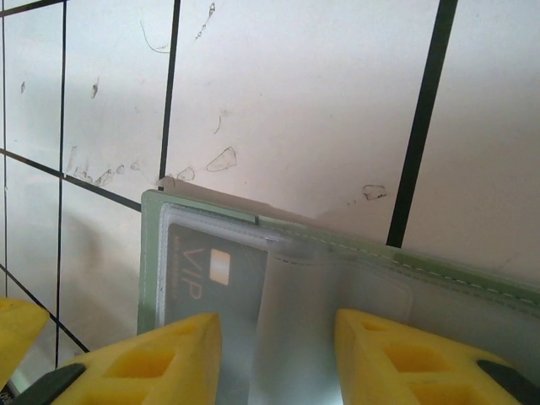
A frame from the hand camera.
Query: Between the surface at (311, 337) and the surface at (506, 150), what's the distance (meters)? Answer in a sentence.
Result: They're about 0.067m apart.
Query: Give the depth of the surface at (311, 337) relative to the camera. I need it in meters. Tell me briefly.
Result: 0.094m or so.
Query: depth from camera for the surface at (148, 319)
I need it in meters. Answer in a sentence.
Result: The depth is 0.144m.
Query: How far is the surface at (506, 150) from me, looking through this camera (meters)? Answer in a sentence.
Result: The depth is 0.072m.
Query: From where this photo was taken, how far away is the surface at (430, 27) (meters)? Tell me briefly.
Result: Somewhere near 0.079m.
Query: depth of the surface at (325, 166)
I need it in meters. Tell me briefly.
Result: Depth: 0.098m.
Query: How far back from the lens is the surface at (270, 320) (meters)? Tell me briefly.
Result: 0.099m from the camera.
